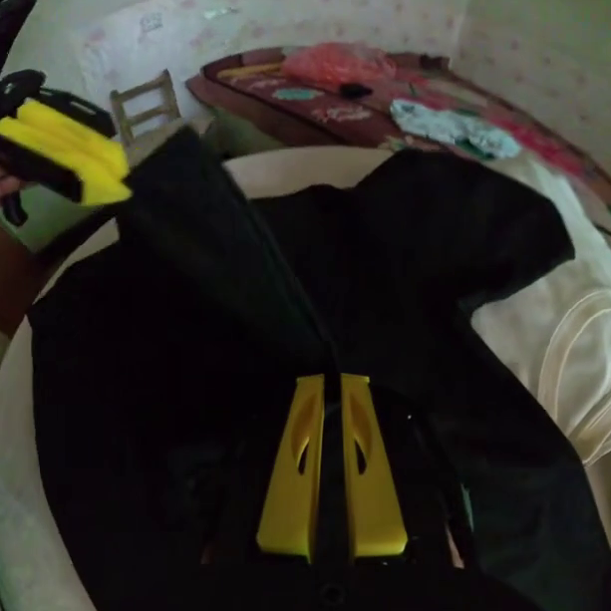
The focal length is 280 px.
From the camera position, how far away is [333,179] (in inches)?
18.01

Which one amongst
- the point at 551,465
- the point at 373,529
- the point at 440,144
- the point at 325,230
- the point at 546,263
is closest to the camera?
the point at 373,529

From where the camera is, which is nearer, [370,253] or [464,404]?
[464,404]

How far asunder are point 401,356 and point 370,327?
0.042 metres

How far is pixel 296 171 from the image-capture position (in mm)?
476

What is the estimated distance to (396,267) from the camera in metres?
0.303

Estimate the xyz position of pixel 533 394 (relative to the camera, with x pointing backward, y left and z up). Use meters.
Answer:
(-0.221, -0.237, -0.077)

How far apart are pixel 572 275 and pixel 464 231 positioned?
14.2 centimetres

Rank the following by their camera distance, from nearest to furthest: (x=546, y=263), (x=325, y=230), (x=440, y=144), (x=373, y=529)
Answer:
(x=373, y=529) < (x=546, y=263) < (x=325, y=230) < (x=440, y=144)

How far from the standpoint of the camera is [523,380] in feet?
0.758

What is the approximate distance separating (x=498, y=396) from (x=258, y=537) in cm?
26.2

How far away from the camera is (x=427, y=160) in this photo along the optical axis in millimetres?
323

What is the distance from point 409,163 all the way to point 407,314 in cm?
20.2

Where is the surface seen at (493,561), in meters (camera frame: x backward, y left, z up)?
(-0.138, -0.168, -0.214)

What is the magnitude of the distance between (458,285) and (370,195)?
157 millimetres

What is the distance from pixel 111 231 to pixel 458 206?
514 millimetres

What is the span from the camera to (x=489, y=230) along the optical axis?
269 millimetres

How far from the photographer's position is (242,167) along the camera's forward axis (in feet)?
1.625

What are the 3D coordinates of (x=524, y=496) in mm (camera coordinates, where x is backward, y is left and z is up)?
(-165, -205, -163)

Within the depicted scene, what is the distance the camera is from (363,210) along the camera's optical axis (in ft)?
1.120

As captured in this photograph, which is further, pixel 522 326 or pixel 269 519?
pixel 522 326

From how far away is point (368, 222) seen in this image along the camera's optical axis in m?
0.333

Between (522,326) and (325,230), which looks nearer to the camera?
(522,326)
